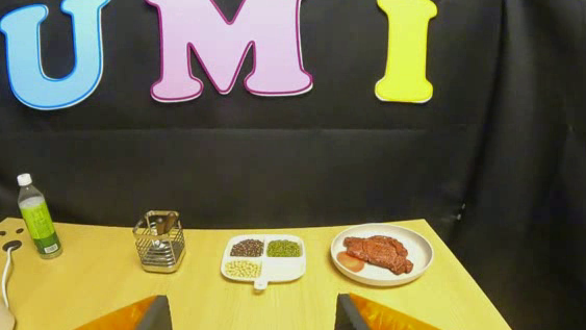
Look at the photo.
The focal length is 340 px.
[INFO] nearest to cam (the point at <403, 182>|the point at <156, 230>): the point at <156, 230>
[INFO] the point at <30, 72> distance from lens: 64.6 cm
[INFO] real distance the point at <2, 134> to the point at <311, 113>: 84.5 cm
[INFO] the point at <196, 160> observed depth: 78.1 cm
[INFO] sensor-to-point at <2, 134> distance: 68.7 cm
